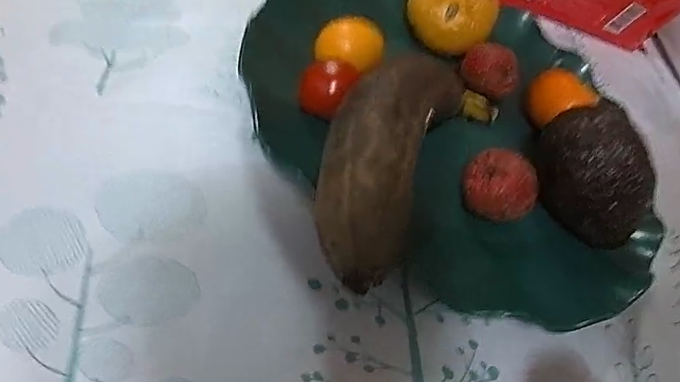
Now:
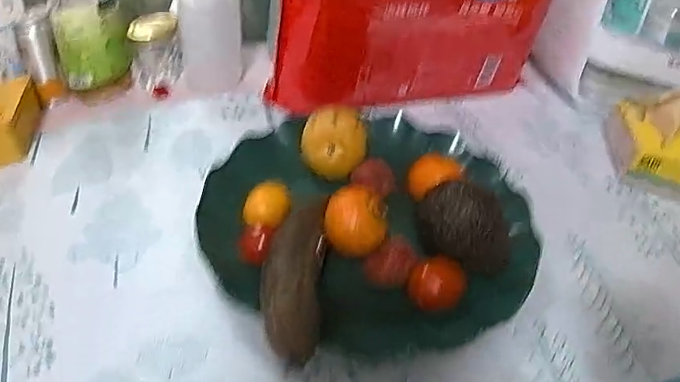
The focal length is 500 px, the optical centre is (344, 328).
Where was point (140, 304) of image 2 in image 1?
[127, 121]
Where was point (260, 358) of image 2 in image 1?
[280, 248]
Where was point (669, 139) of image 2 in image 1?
out of view
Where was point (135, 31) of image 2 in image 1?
out of view
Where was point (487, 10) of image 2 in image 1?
out of view
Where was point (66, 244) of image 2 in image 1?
[53, 22]
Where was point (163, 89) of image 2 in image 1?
out of view
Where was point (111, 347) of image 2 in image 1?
[64, 172]
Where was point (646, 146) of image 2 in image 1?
out of view
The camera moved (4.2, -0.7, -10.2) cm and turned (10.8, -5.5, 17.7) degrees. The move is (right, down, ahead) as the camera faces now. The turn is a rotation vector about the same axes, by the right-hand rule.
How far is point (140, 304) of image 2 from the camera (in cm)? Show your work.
Same point in image 1: (127, 121)
Lens distortion: too large to triangulate
Depth by eye ≈ 30.6 cm
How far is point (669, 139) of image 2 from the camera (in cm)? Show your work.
Same point in image 1: out of view, so can't triangulate
Depth by eye ≈ 38.5 cm
